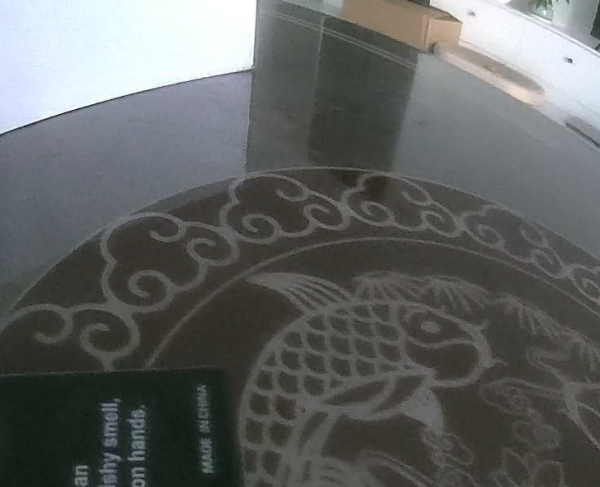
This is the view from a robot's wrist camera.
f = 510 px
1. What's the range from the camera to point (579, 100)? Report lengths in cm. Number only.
233.6
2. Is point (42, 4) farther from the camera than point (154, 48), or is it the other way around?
point (154, 48)
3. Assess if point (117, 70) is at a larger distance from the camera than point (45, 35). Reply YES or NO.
YES.
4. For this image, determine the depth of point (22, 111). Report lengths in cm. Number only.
23.0
